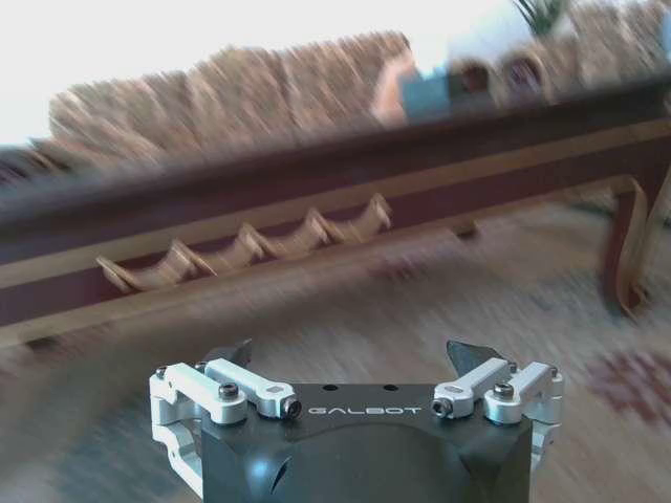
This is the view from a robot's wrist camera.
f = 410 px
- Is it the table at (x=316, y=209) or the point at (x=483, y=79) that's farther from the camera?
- The point at (x=483, y=79).
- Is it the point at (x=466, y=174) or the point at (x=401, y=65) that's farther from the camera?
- The point at (x=401, y=65).
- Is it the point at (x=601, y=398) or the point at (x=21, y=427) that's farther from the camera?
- The point at (x=21, y=427).
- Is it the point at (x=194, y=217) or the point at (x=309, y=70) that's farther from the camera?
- The point at (x=309, y=70).
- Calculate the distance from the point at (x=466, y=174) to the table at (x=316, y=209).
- 26.6 cm.
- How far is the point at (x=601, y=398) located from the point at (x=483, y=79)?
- 159.4 cm.
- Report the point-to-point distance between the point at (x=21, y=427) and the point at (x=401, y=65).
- 207.1 cm.
